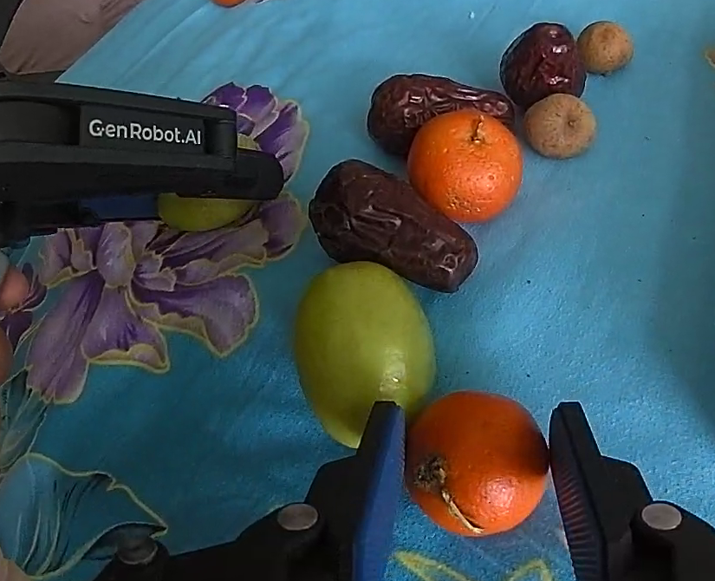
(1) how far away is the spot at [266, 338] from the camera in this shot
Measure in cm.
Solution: 17.9
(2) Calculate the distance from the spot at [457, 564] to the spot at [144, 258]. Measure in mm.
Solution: 180
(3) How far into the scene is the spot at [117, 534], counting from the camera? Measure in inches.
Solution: 6.0
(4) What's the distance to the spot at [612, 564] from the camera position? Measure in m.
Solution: 0.064
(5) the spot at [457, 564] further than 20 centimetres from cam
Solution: No
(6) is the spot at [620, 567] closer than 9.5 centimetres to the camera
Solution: Yes
